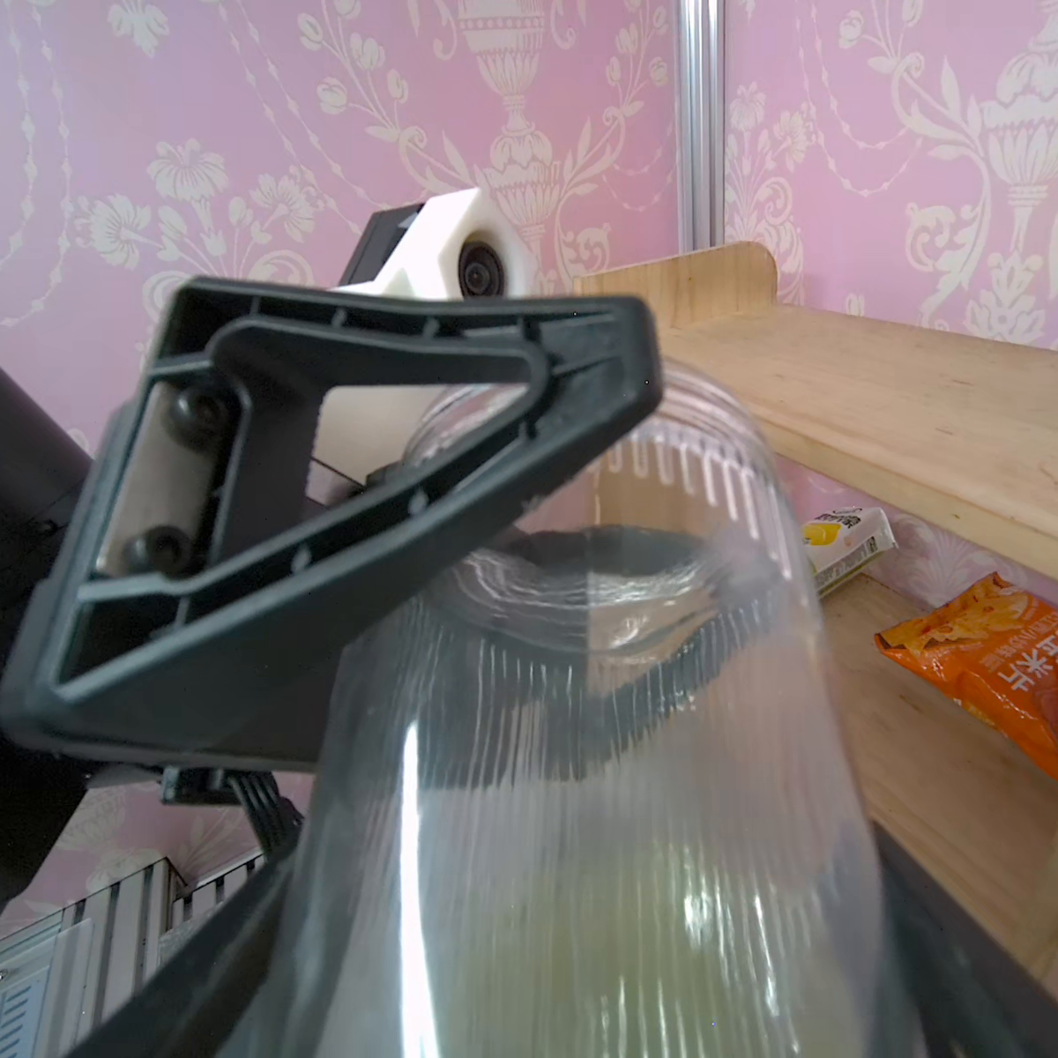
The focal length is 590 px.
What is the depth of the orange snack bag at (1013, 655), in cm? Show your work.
Physical size ≈ 9.2 cm
Edges: (970, 714), (1050, 605)
Size in pixels = √((1050 − 970)² + (714 − 605)²) = 135 px
Distance from the camera = focal length × physical size ÷ size in pixels = 590 × 9.2 ÷ 135 = 40.2 cm
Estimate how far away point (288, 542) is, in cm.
7.1
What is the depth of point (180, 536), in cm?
7.9
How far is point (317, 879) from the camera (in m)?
0.065
